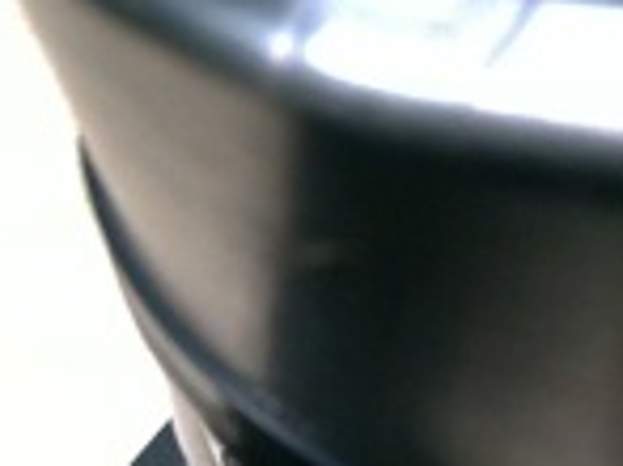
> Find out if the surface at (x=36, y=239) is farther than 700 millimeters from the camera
no
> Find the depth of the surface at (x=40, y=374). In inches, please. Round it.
10
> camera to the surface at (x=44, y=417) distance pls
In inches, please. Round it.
10
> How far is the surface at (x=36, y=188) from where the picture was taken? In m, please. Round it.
0.32
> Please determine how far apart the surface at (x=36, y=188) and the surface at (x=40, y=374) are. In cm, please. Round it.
8
